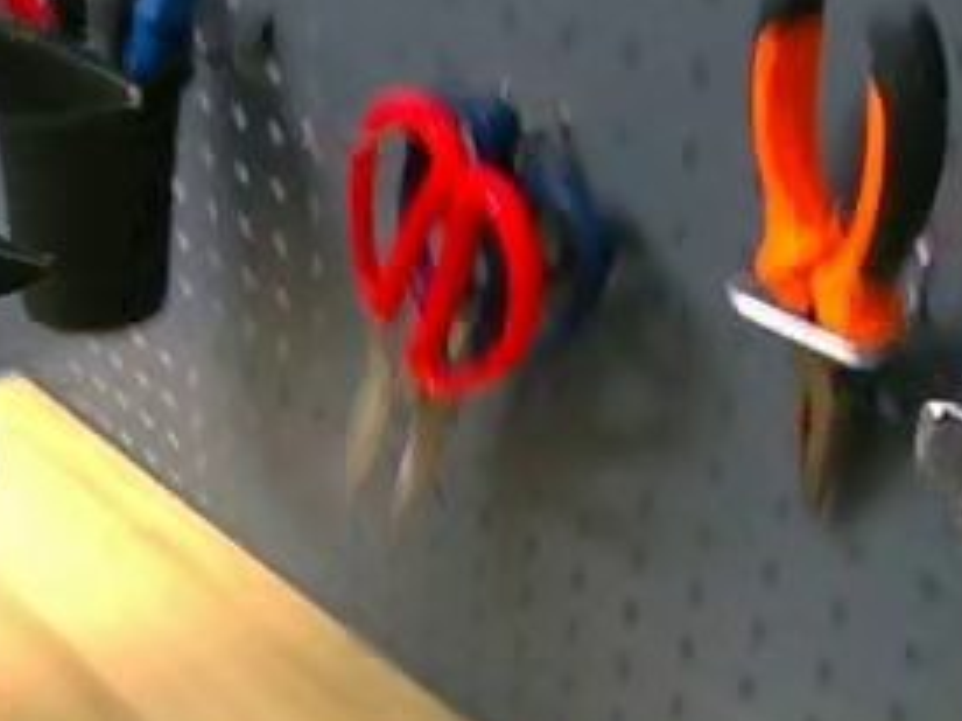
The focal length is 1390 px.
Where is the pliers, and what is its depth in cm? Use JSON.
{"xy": [830, 288], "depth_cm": 31.9}
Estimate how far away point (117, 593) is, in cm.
66.2
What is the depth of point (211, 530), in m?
0.702
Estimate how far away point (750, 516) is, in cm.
42.6
